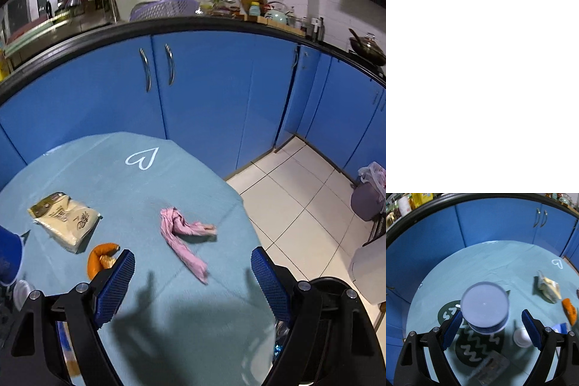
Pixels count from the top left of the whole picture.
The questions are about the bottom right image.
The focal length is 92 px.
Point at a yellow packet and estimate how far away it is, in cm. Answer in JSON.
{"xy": [548, 288], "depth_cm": 15.0}
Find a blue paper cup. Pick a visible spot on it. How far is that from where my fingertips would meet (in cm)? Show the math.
Where the fingertips would meet: at (491, 312), depth ≈ 13.1 cm
Blue paper cup: at (484, 307), depth ≈ 12.7 cm
Ahead = object depth − fingertip depth = 12.7 − 13.1 = -0.4 cm
Right of the fingertips ≈ -0.9 cm
Down from the fingertips ≈ -0.8 cm
Total distance = √(ahead² + right² + down²) = √((-0.4)² + (-0.9)² + (-0.8)²) = 1.3 cm
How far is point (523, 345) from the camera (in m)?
0.13
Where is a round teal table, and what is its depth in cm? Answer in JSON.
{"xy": [477, 267], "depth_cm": 23.1}
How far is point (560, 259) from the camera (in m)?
0.24
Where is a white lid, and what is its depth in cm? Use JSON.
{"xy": [521, 338], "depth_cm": 14.0}
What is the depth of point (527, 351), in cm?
13.0
